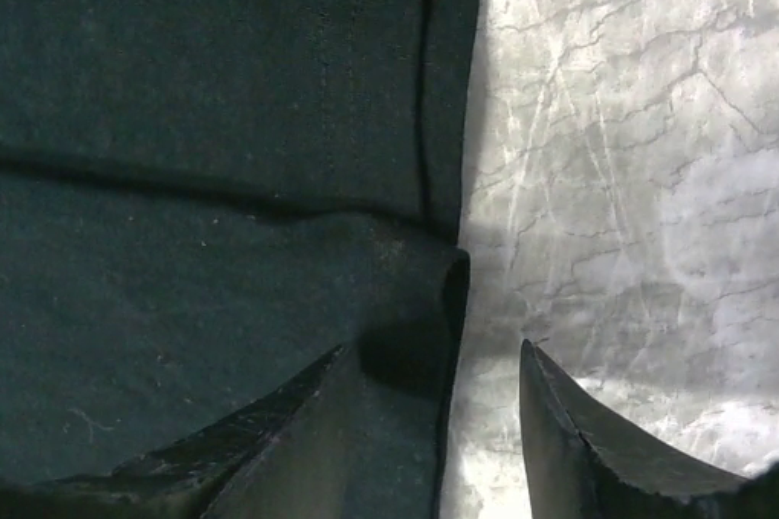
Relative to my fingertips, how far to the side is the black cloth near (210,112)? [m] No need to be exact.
left by 0.05

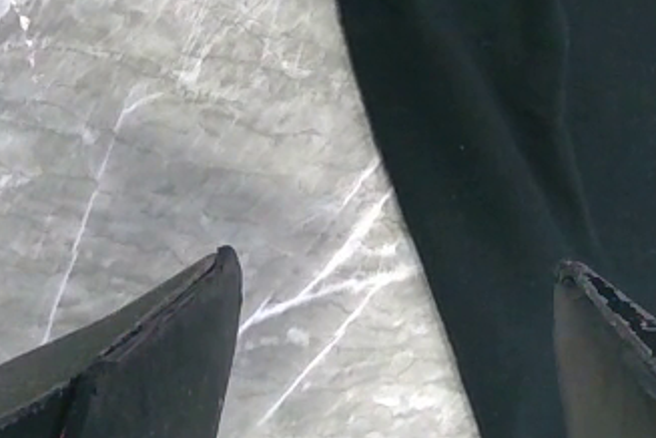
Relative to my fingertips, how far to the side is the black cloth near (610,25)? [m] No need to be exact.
right by 0.07

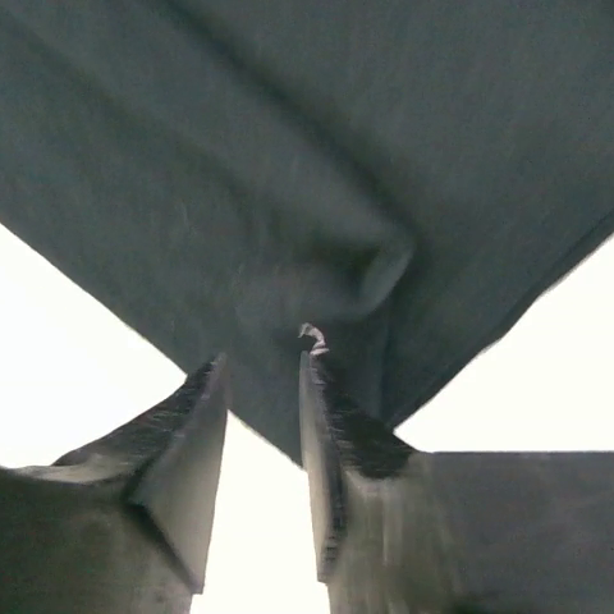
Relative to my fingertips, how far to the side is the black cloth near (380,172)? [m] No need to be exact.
right by 0.04

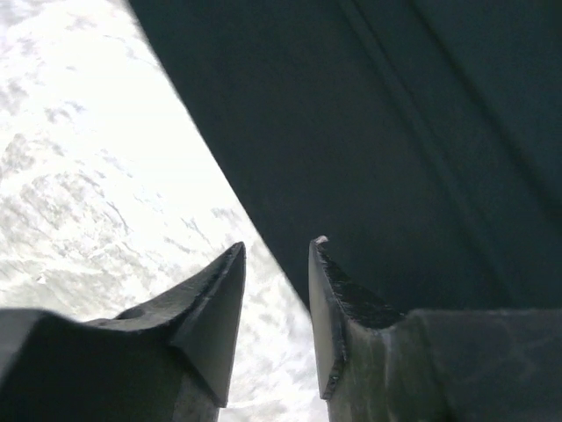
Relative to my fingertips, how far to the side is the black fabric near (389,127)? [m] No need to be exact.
right by 0.07

